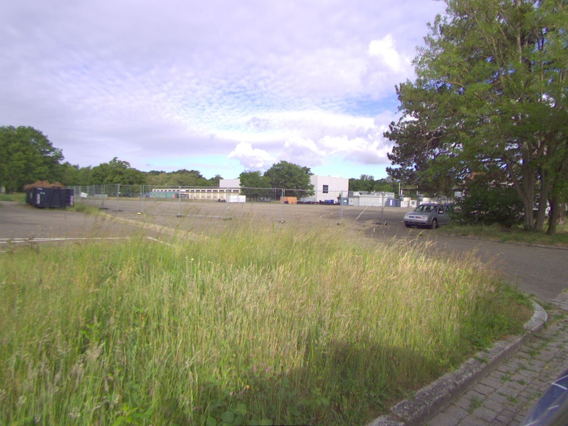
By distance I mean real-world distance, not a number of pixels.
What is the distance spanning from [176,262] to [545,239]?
14.8 metres

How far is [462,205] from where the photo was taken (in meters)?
19.3

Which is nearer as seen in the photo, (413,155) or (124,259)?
(124,259)

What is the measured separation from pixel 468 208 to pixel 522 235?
12.7ft

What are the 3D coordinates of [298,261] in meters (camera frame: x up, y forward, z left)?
(-0.83, 6.33, -0.26)

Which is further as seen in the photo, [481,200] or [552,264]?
[481,200]

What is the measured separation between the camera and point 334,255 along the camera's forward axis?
5.80m

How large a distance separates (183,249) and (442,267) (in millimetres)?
4639

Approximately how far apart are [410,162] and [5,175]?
66.4 metres

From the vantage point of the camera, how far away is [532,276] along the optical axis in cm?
771

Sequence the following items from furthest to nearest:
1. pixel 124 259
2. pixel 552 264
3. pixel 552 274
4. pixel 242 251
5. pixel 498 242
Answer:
pixel 498 242, pixel 552 264, pixel 552 274, pixel 242 251, pixel 124 259

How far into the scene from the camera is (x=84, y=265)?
171 inches

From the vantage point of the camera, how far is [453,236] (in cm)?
1617

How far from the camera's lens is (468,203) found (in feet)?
61.4

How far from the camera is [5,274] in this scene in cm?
410

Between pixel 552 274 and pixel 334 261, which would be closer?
pixel 334 261

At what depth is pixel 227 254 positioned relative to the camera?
519 cm

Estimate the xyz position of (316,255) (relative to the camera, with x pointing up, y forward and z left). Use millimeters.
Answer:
(-611, 5329, -491)

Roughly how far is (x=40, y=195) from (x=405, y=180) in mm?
26480

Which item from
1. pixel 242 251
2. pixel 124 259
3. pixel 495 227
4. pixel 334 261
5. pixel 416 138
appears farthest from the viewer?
pixel 416 138

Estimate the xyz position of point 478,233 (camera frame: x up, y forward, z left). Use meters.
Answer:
(-0.90, 16.09, -8.79)

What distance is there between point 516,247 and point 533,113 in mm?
5109

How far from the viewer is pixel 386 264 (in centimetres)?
667
